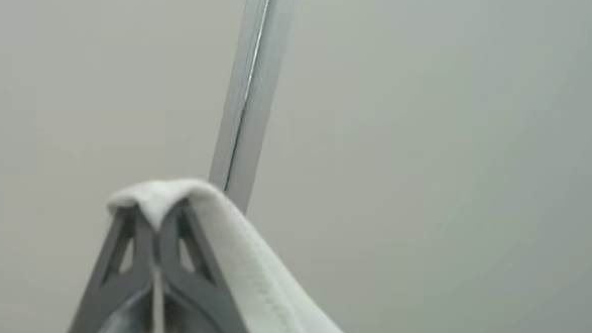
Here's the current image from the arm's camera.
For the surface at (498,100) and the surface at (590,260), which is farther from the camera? The surface at (590,260).
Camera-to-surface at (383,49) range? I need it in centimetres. 83.5 cm.
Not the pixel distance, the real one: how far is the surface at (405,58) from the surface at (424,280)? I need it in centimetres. 38.0 cm.
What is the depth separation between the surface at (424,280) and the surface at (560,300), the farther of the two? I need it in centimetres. 15.7 cm.
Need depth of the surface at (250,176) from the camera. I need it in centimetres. 75.7 cm.
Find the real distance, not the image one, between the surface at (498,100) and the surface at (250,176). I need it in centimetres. 46.6 cm.
